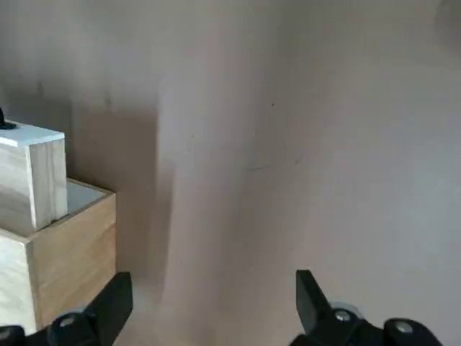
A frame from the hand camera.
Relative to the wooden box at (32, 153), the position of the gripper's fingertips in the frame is lower.
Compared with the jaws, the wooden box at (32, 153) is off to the left.
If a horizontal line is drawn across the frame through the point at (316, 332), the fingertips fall above it.
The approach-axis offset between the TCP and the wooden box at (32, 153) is 253mm.
